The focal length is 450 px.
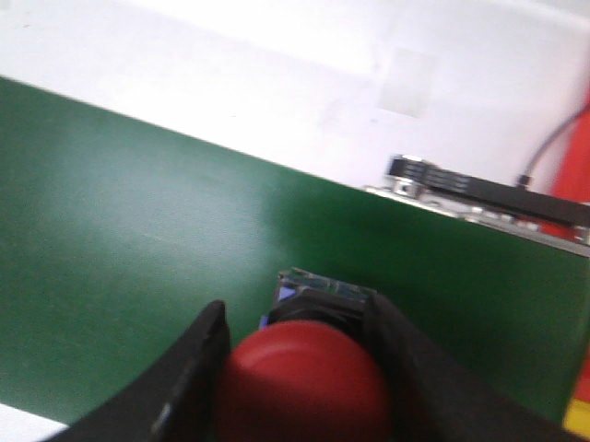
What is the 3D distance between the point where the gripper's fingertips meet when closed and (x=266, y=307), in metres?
0.105

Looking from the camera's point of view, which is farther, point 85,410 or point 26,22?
point 26,22

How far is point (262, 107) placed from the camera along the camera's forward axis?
289 mm

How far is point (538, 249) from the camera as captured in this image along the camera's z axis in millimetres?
215

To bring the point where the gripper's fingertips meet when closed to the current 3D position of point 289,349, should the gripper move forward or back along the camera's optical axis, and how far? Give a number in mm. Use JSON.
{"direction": "back", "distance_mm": 29}

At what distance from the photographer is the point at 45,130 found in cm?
22.5

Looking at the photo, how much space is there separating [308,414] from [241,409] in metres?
0.013

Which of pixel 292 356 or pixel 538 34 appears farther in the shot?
pixel 538 34

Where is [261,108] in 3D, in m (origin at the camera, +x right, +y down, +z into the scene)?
(-0.023, -0.066, 0.288)

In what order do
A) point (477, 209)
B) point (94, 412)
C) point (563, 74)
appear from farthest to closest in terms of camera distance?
point (563, 74), point (477, 209), point (94, 412)

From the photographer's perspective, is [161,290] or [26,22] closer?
[161,290]

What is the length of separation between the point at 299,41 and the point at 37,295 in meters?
0.211

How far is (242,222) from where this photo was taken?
0.221m

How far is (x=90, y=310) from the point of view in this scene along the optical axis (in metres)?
0.223

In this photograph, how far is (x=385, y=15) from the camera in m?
0.293

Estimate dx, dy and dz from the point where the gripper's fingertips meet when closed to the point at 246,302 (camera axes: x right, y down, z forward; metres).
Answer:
(-0.026, 0.013, 0.103)

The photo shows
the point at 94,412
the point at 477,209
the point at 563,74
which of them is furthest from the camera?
the point at 563,74

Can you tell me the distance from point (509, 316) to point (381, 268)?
2.51 inches

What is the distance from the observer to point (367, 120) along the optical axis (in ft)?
0.942

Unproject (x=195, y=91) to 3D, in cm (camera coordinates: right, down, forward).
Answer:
(-6.5, -7.6, 28.9)

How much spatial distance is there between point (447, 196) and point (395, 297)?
57 millimetres

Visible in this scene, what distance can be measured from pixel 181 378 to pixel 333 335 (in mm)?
31

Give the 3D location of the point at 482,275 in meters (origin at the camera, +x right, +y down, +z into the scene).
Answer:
(0.088, 0.031, 0.216)

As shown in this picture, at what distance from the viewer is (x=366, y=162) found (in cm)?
28.4

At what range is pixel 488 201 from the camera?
223mm

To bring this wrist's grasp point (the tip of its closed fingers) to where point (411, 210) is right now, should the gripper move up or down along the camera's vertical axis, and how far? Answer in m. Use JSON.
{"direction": "up", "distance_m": 0.032}

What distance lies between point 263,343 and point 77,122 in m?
0.183
